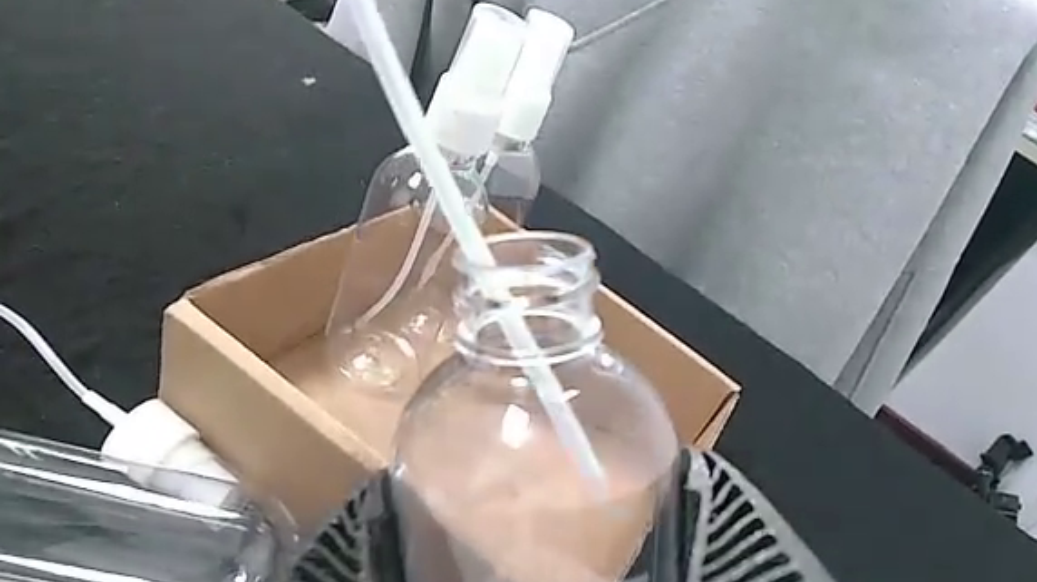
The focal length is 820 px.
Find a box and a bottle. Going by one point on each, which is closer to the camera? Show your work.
Box: pixel (251, 378), depth: about 23.5 cm
Bottle: pixel (541, 568), depth: about 12.0 cm
Comparison: 12.0 < 23.5
Answer: bottle
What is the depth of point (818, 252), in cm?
60.9
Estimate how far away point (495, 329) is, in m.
0.121
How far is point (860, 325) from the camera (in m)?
0.624
